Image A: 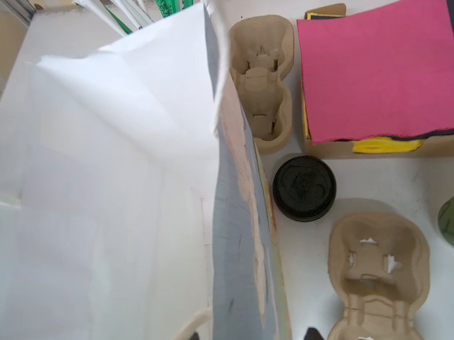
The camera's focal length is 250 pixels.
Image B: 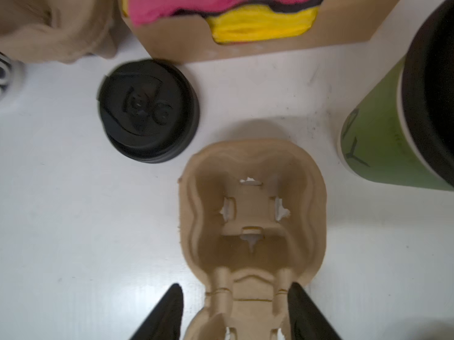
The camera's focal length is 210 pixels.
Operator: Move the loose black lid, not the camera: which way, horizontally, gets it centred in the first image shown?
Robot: left
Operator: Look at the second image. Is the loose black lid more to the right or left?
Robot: left
